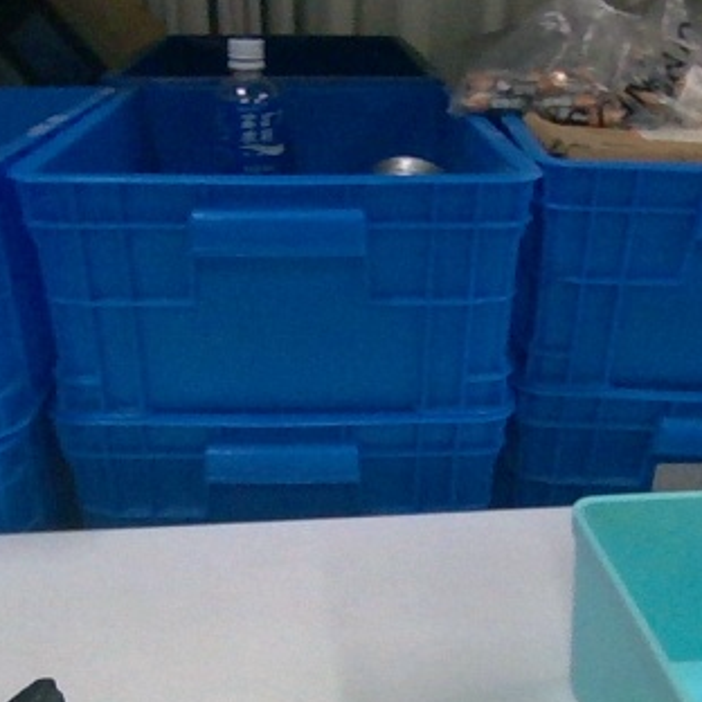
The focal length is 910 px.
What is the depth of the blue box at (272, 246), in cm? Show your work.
Actual size ~ 29.2 cm
Edge pixels: (38, 252), (518, 241)
Size in the image = sqrt((518 - 38)**2 + (252 - 241)**2) = 480 px
Depth = focal length * actual size / size in the image = 910 * 29.2 / 480 = 55.4 cm
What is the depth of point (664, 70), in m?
0.769
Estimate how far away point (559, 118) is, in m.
0.743
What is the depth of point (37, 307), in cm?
58.9
